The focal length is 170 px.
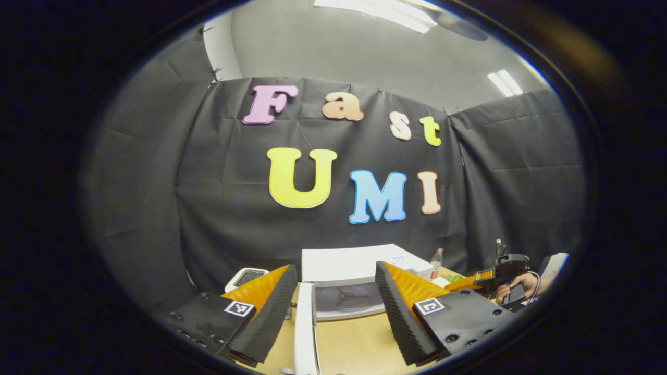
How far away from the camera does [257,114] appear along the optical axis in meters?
0.793

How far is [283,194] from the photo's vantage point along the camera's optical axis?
77.9 cm

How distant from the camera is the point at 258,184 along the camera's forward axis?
0.750 metres

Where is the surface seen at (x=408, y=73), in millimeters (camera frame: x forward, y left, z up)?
(1422, -941, 1671)

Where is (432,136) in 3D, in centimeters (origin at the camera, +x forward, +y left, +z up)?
(108.6, -78.9, 49.3)

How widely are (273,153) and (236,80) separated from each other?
73.6cm

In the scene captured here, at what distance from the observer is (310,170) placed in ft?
2.764

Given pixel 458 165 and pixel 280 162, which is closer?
pixel 280 162

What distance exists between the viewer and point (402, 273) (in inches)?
4.61

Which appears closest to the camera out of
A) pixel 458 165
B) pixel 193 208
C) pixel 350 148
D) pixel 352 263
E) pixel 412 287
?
pixel 412 287

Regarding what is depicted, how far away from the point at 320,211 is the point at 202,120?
3.028 ft

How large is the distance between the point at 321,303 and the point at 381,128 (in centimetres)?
113.6

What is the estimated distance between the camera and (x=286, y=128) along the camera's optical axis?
0.835m

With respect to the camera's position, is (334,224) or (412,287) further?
(334,224)

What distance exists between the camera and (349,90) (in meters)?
0.968

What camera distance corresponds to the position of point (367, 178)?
0.919 m

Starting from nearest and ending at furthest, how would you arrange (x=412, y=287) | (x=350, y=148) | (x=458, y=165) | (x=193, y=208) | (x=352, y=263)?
(x=412, y=287)
(x=352, y=263)
(x=193, y=208)
(x=350, y=148)
(x=458, y=165)

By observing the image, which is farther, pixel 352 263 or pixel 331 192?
pixel 331 192

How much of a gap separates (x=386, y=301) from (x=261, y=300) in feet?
0.289

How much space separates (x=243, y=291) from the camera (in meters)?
0.084

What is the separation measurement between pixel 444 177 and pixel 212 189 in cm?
151.3

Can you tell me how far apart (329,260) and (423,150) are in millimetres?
1052

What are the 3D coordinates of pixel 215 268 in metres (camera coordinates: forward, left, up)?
(0.623, 0.618, -0.465)
